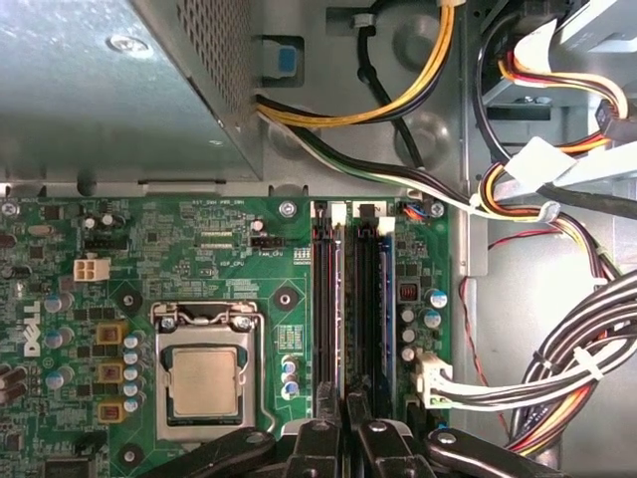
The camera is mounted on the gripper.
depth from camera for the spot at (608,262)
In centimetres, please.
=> 15.9cm
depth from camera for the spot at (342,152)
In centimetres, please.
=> 20.4cm
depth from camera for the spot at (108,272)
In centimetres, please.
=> 18.9cm
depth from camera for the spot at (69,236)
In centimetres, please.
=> 18.9cm
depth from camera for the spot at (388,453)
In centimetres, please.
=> 9.5cm
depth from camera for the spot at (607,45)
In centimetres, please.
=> 14.0cm
